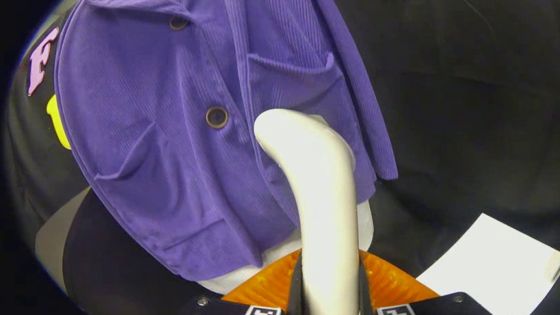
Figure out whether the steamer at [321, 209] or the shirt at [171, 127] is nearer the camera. steamer
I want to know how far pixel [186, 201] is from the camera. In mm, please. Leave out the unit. 248
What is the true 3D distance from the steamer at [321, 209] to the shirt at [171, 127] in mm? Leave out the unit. 185
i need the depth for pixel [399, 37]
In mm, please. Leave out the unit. 516
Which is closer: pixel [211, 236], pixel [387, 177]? pixel [211, 236]
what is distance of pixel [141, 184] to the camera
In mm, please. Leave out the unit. 222
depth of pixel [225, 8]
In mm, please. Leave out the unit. 174
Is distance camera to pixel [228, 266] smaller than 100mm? no
